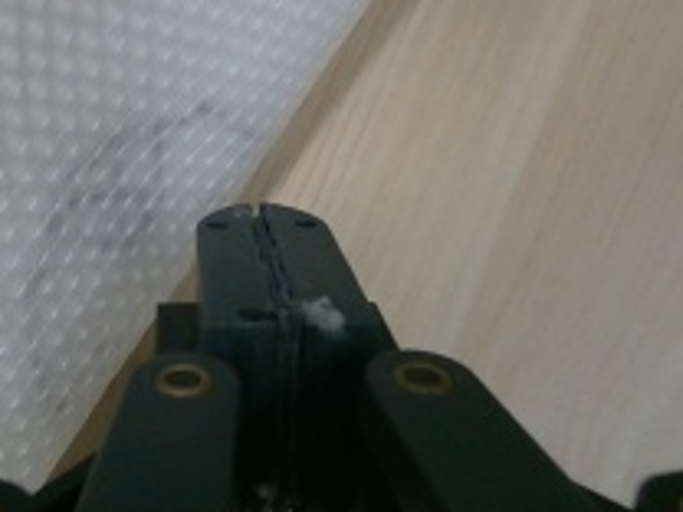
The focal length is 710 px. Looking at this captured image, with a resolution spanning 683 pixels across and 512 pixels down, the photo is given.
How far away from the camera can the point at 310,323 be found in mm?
82

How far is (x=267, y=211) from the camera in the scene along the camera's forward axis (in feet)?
0.390

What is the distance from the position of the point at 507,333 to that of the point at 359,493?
0.070 metres

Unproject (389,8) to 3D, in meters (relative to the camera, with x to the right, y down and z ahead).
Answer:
(0.010, -0.054, 0.158)

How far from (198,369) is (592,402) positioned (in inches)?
3.65

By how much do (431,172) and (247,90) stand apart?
4.1 cm

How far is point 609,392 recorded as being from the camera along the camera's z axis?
0.473 ft

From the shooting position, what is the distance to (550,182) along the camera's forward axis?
0.153 metres

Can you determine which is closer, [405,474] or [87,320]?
[405,474]

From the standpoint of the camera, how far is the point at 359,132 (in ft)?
0.488

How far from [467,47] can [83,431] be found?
0.110m

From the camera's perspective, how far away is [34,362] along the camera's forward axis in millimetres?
123

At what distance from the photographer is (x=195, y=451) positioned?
6.2cm

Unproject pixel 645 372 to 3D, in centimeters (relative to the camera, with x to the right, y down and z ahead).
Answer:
(5.5, 2.1, 14.6)

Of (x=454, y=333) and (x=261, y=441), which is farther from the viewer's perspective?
(x=454, y=333)

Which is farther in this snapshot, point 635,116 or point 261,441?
point 635,116

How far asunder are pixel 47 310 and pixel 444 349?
7.4 cm

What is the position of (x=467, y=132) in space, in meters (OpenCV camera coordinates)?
(0.025, -0.026, 0.153)

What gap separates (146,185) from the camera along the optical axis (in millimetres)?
131

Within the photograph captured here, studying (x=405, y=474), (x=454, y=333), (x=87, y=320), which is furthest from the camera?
(x=454, y=333)

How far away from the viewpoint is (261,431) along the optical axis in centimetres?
8.2

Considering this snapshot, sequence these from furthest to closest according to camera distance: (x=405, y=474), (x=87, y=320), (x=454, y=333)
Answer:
(x=454, y=333)
(x=87, y=320)
(x=405, y=474)

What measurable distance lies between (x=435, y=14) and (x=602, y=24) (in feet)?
0.119
